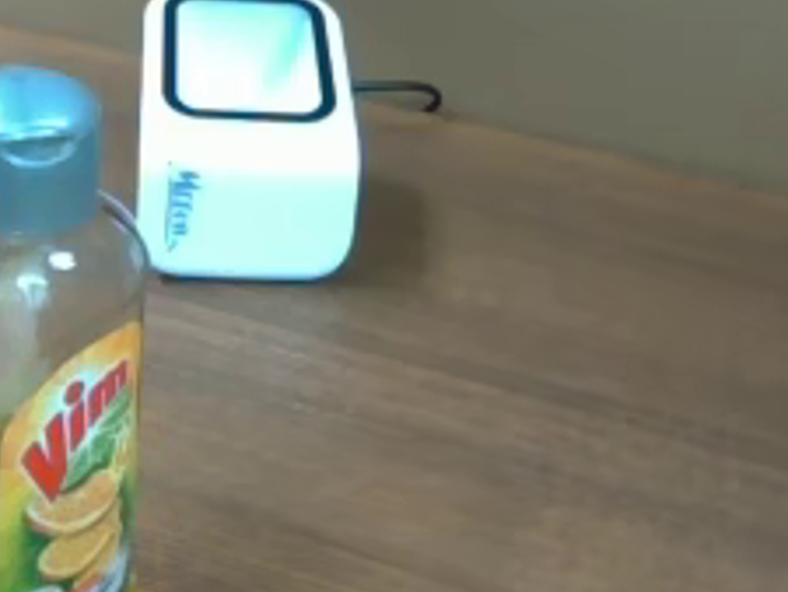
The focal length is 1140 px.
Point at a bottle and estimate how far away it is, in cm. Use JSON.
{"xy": [22, 288], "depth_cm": 22.9}
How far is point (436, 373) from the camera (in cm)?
42.6
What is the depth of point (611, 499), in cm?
37.3
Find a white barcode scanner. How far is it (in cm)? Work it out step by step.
Location: (246, 194)
Edge pixels: (140, 128), (354, 136)
Size in the image = sqrt((354 - 140)**2 + (136 - 128)**2) = 214 px
Real size ~ 8.6 cm
Depth = focal length * real size / size in the image = 1140 * 8.6 / 214 = 45.8 cm
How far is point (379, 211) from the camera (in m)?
0.535
